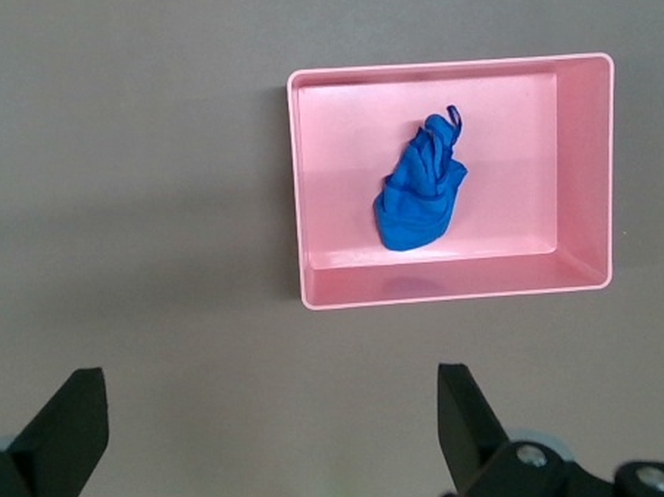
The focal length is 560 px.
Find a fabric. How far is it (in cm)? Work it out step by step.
Location: (413, 206)
Edges: (394, 249), (458, 113)
Size in the image = √((458 - 394)² + (249 - 113)²) = 150 px
Actual size ≈ 17.3 cm
Depth = focal length · actual size / size in the image = 560 · 17.3 / 150 = 64.6 cm
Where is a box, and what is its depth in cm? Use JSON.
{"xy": [529, 231], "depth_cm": 66.4}
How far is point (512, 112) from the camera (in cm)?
64.4
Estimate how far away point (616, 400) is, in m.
0.69
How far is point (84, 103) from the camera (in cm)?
63.2
